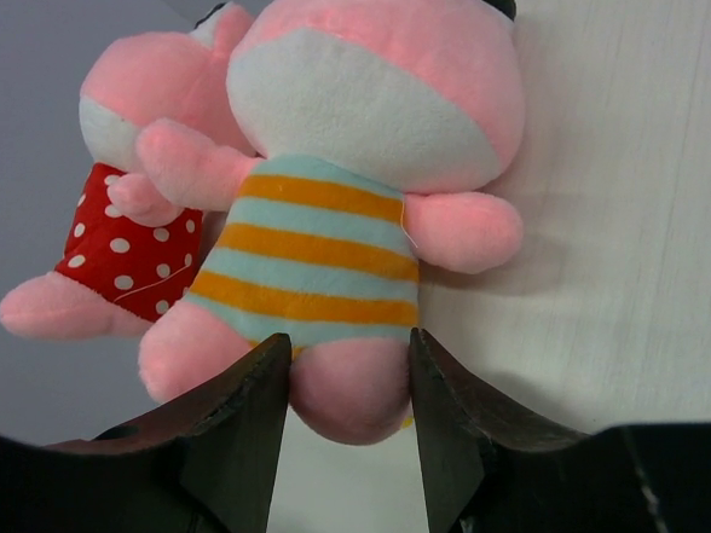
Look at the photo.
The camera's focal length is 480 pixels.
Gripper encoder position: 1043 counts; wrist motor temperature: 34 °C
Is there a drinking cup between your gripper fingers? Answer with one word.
No

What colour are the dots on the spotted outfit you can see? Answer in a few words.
The dots are white.

Which would the camera see as farther away: the surface at (x=81, y=175) or the surface at (x=335, y=201)?
The surface at (x=81, y=175).

camera distance: the pink striped toy seen at (x=328, y=245) less than the surface at (x=484, y=319)?
Yes.

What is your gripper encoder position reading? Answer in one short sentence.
My gripper encoder position reads 1043 counts.

I want to know how far the surface at (x=585, y=400) is from the camera.
5.8 inches.

Please estimate how far the pink striped toy seen at (x=328, y=245) lies from the surface at (x=220, y=103).
4.8 inches.

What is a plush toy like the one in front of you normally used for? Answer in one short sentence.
It is normally used for playing with and cuddling.

